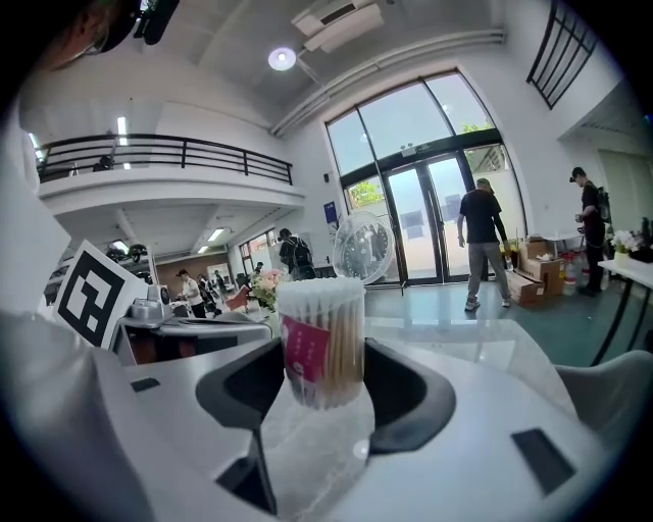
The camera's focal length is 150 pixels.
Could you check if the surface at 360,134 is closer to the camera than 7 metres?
yes
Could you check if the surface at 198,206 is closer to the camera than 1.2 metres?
no
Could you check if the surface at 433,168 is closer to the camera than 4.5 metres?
yes
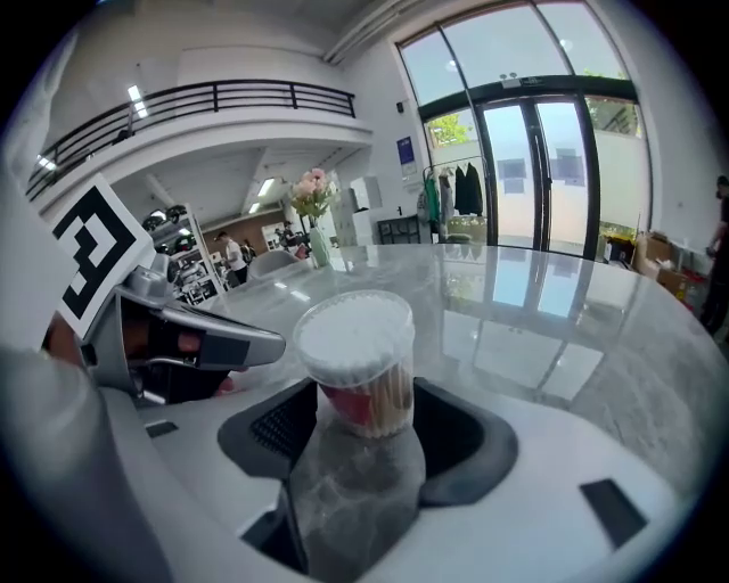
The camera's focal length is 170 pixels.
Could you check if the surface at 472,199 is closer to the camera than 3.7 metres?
yes
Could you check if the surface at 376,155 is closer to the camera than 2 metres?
no
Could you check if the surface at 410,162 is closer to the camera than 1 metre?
no
